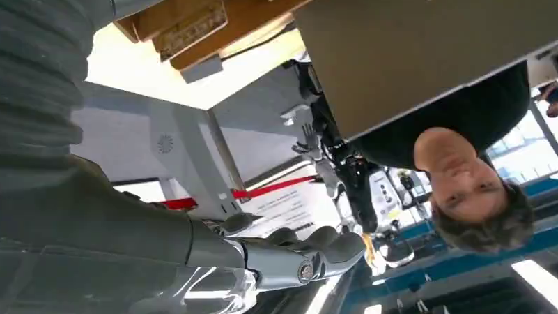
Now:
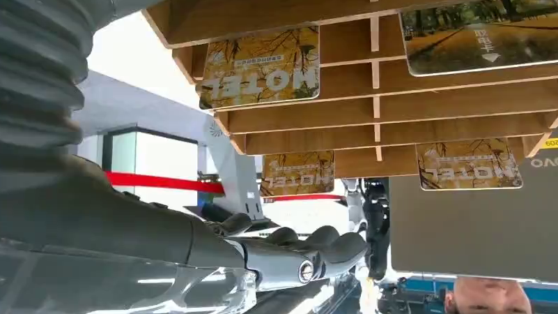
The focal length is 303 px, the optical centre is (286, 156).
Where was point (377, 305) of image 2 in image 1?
[381, 256]
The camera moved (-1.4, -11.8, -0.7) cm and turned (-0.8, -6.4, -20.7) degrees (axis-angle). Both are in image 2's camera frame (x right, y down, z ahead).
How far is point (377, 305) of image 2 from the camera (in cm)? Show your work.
Same point in image 1: (381, 256)
Lens distortion: small
With the camera's turn undone = (381, 256) rotated by (0.8, 6.4, 20.7) degrees = (375, 289)
Parallax in y = 289 - 305 = -16 px
Pixels from centre = 289 - 156 = 133 px
Depth = (focal length × move down - pixels from centre × move ahead) / parallax = (303 × (-11.8) - 133 × (-0.7)) / (-16) = (-3575.4 - (-93.1)) / (-16) = -3482.3 / (-16) = 217.6 cm
